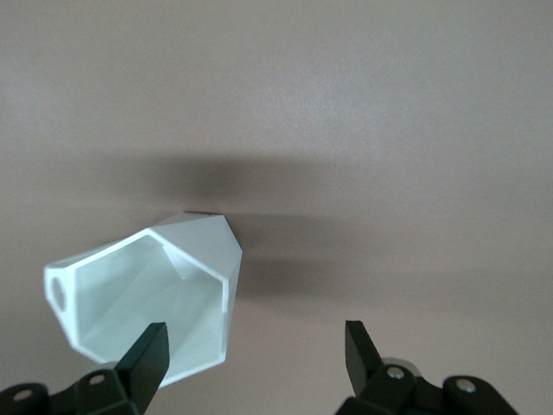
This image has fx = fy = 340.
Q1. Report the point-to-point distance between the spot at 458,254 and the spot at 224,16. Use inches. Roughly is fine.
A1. about 10 in

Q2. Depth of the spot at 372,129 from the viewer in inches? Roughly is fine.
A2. about 10 in

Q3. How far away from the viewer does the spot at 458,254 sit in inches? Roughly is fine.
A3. about 10 in

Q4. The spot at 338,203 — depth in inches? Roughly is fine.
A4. about 10 in

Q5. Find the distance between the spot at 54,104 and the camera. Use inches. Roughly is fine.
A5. about 10 in

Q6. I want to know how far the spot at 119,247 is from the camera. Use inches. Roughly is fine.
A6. about 7 in

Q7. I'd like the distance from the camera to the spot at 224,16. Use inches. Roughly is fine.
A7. about 9 in

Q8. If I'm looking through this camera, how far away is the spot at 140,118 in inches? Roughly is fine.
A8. about 10 in

